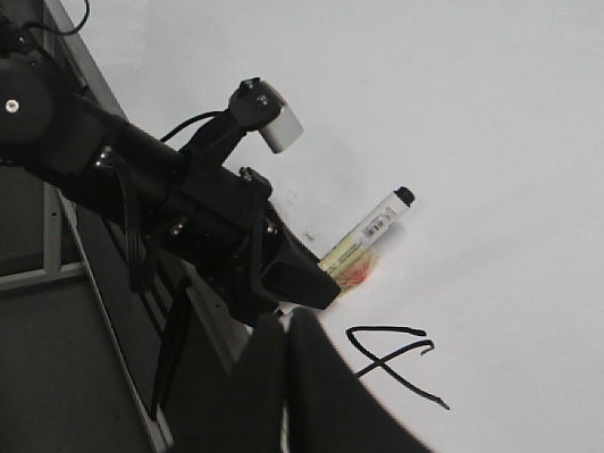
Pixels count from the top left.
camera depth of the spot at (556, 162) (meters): 0.38
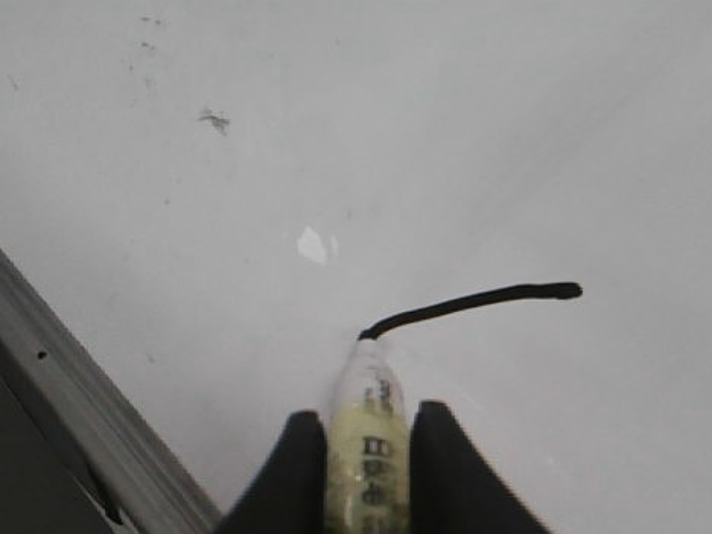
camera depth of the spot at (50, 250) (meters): 0.24
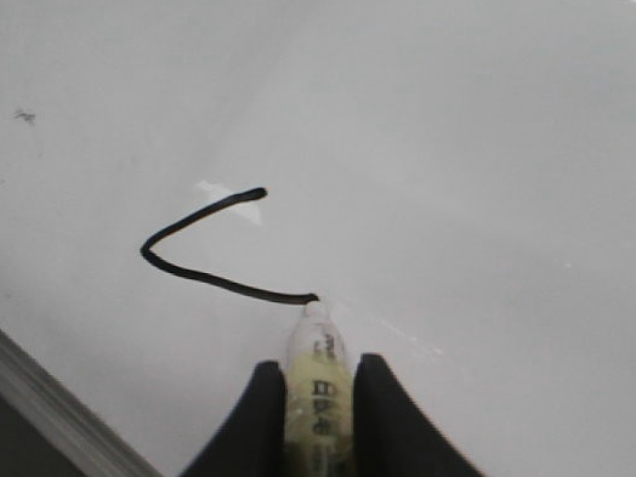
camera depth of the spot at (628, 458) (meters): 0.15
